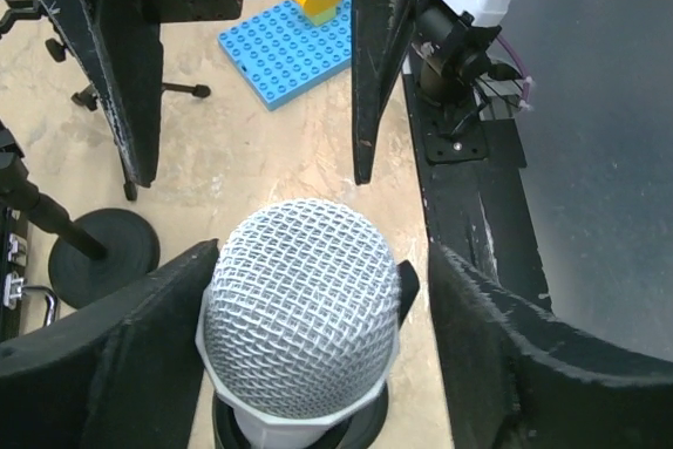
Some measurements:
Gripper fingertips to the clip stand @ (106, 249), straight line: at most 76 centimeters? (Y/N)
Y

To get the clip stand @ (106, 249) over to the microphone @ (303, 296), would it have to go right or left in the image?
right

So to get the clip stand @ (106, 249) to the microphone @ (303, 296), are we moving it closer to the camera or farther from the camera?
closer

